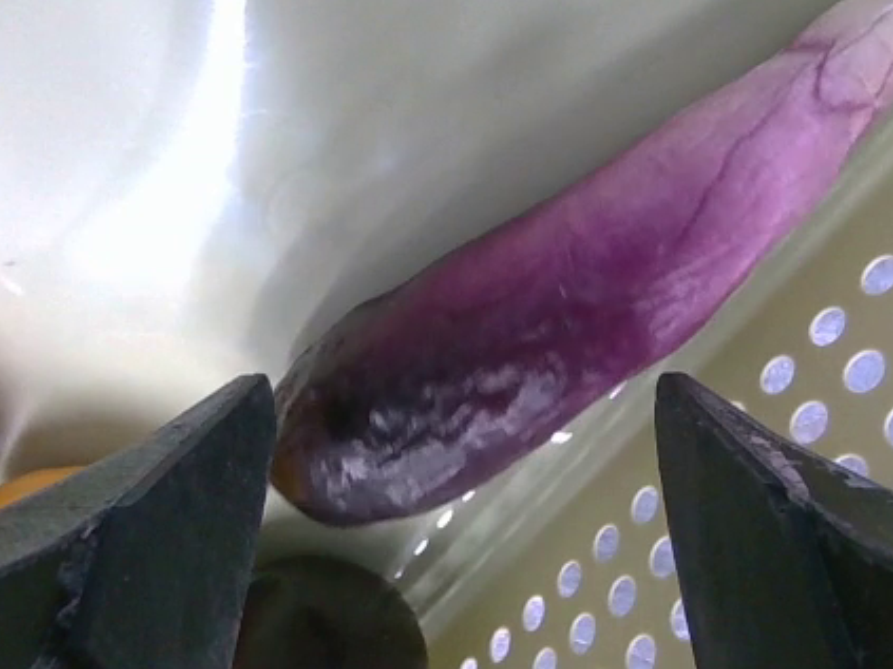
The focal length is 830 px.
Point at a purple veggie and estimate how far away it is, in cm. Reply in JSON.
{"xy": [448, 374], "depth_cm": 15.4}
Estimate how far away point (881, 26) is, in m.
0.150
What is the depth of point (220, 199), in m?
0.169
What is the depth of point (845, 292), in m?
0.172
